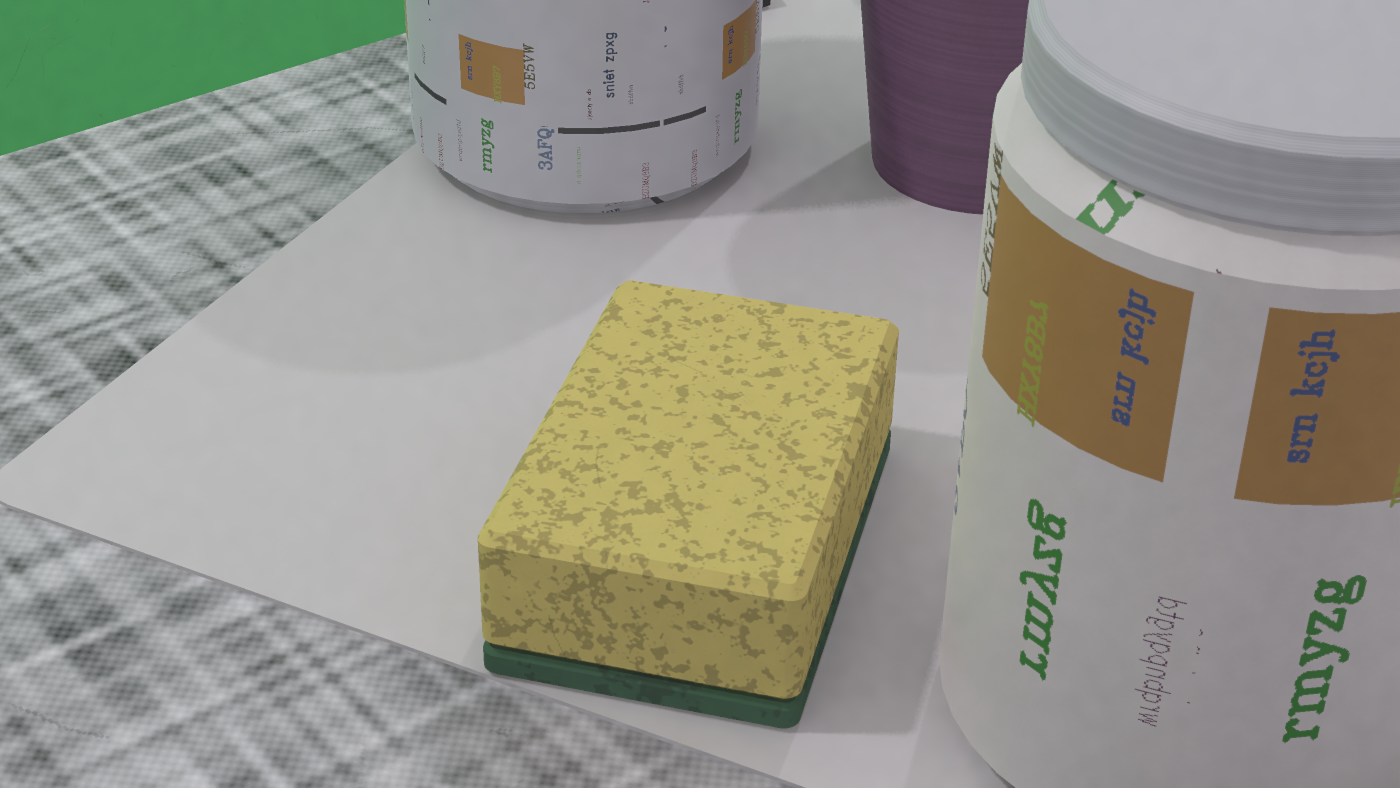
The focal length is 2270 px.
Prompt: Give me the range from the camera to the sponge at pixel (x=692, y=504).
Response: Around 39.6 cm

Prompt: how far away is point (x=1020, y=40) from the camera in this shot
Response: Around 51.3 cm

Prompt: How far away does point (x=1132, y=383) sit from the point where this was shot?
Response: Around 32.1 cm

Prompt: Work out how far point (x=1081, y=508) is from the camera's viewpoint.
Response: Around 33.8 cm

